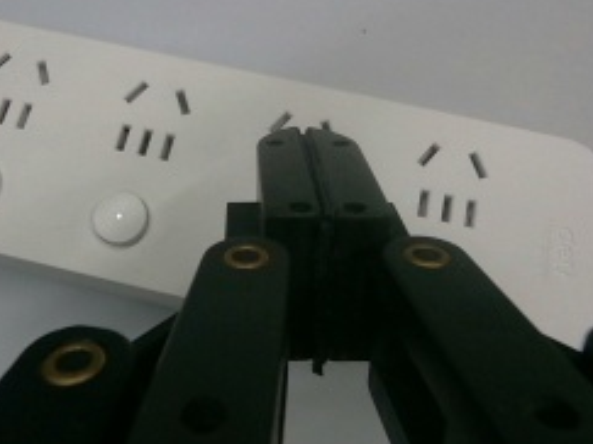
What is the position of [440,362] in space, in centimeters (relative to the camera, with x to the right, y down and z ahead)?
(1.7, 1.6, 6.3)

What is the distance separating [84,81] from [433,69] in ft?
0.394

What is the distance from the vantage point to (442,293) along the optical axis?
0.073 m

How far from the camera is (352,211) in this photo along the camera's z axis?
0.093 m

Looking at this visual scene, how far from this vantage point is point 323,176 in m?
0.102

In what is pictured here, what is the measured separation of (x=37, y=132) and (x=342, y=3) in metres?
0.120

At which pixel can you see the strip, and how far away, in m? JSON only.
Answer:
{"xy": [152, 164], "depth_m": 0.144}

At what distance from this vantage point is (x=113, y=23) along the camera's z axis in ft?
0.623

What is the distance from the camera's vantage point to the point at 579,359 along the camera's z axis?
0.068 m

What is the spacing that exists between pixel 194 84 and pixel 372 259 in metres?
0.088

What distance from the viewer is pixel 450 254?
0.271ft

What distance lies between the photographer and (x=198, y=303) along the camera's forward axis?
0.227 feet

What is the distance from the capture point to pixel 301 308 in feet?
0.301

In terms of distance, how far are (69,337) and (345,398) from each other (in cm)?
11.2

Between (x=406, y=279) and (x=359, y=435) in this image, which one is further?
(x=359, y=435)

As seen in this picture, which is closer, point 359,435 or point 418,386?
point 418,386

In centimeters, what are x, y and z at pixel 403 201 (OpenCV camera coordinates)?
(2.9, -0.6, 14.6)
